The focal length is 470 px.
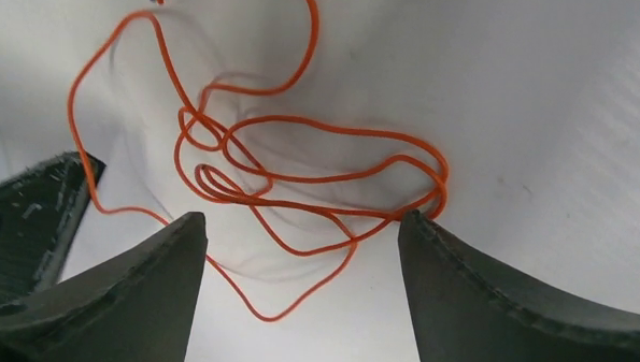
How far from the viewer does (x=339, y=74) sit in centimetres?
13.2

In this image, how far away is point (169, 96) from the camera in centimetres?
17.2

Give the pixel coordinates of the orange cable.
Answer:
[223,151]

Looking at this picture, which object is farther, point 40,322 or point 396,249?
point 396,249

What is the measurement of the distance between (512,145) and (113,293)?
100 mm

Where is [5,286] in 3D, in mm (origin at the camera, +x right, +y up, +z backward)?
(-111, -37, -162)

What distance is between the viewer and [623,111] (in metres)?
0.104

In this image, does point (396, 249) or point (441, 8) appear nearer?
point (441, 8)

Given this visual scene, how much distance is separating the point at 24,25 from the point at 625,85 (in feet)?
0.693

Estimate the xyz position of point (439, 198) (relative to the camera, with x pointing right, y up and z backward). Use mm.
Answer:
(37, -5, -146)

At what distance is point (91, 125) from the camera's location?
8.37 inches

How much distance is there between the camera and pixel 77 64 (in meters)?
0.186

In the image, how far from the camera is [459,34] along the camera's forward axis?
109mm

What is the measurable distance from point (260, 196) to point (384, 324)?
8.1 cm

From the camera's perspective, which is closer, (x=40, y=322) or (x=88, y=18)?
(x=40, y=322)

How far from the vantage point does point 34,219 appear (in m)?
0.165

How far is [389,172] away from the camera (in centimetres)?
14.8
